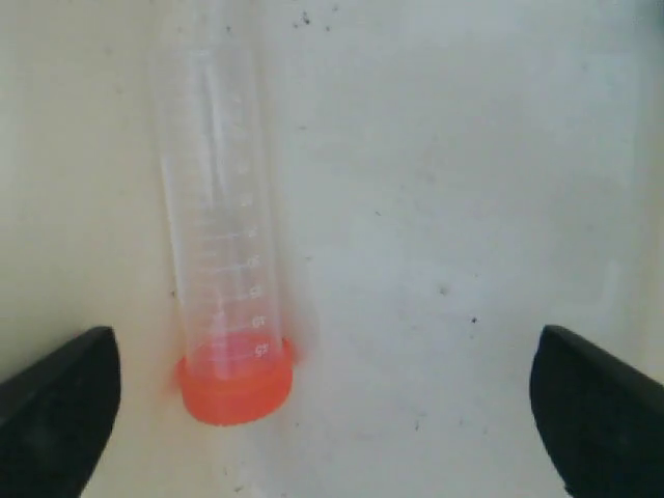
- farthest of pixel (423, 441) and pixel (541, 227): Pixel (423, 441).
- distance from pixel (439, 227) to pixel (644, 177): 4.9 cm.
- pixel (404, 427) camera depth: 15.8 cm.
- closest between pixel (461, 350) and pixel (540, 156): Pixel (540, 156).
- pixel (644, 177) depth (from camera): 12.2 cm.
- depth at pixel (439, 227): 13.8 cm.
